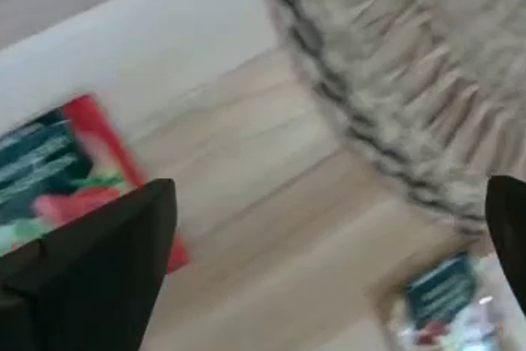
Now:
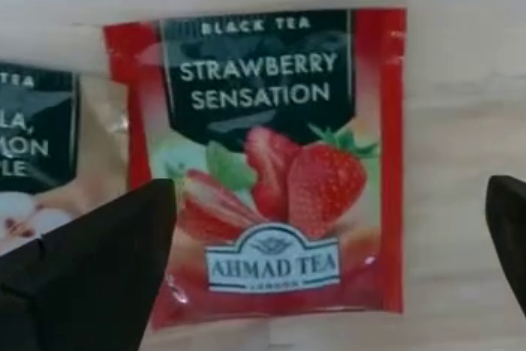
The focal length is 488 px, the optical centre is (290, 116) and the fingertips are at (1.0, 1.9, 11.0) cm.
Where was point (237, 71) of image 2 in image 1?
[8, 172]
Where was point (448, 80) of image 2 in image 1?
[141, 118]
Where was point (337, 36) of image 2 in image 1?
[61, 124]
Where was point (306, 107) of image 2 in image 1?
[63, 171]
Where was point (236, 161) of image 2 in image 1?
[35, 223]
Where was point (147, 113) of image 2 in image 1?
out of view
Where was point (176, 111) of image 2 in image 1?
out of view
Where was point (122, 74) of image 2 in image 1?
out of view
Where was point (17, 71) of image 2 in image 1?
out of view
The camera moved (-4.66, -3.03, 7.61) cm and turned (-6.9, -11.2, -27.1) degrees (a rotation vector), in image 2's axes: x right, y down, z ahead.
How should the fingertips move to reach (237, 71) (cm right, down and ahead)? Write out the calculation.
In image 1: (8, 172)
Lens distortion: small
With the camera's turn undone = (8, 172) rotated by (6.9, 11.2, 27.1) degrees = (137, 10)
Shift in x = 137 - 237 = -100 px
Pixels from centre = 137 - 290 = -153 px
Depth = (focal length · move right - pixels from centre · move ahead) / shift = (488 · (-4.66) - (-153) · 7.61) / (-100) = (-2274.08 - (-1164.33)) / (-100) = -1109.75 / (-100) = 11.1 cm
Right of the camera = (x - centre x) · depth / focal length = (237 - 290) · 11.1 / 488 = -1.2 cm
Down from the camera = (y - centre y) · depth / focal length = (71 - 116) · 11.1 / 488 = -1.0 cm
From the fingertips = (right, down, depth) - fingertips = (-1.2, -1.0, 11.1) - (1.0, 1.9, 11.0) = (-2.2, -2.9, 0.1) cm
Between the fingers? no
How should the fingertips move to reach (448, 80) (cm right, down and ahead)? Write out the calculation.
In image 1: (141, 118)
Lens distortion: small
With the camera's turn undone = (141, 118) rotated by (6.9, 11.2, 27.1) degrees = (264, 17)
Shift in x = 264 - 448 = -184 px
Pixels from centre = 264 - 290 = -26 px
Depth = (focal length · move right - pixels from centre · move ahead) / shift = (488 · (-4.66) - (-26) · 7.61) / (-184) = (-2274.08 - (-197.86)) / (-184) = -2076.22 / (-184) = 11.3 cm
Right of the camera = (x - centre x) · depth / focal length = (448 - 290) · 11.3 / 488 = 3.7 cm
Down from the camera = (y - centre y) · depth / focal length = (80 - 116) · 11.3 / 488 = -0.8 cm
From the fingertips = (right, down, depth) - fingertips = (3.7, -0.8, 11.3) - (1.0, 1.9, 11.0) = (2.7, -2.7, 0.3) cm
Between the fingers? no
